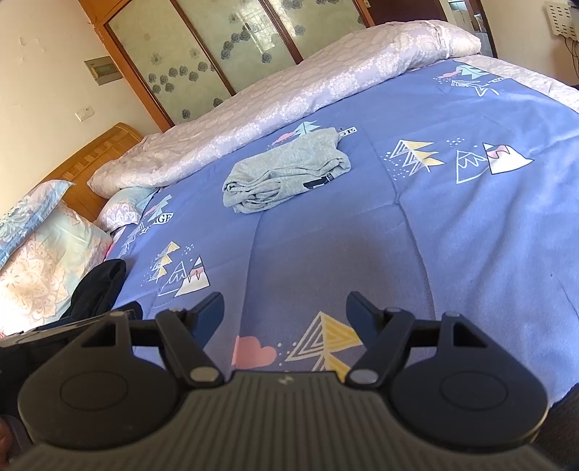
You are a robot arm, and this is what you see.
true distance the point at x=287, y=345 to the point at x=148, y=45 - 2.39 m
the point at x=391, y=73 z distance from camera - 0.73 m
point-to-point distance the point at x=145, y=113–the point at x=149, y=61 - 0.47 m
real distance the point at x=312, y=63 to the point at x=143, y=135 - 1.42 m
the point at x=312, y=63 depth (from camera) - 1.13 m
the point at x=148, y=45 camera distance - 1.60 m
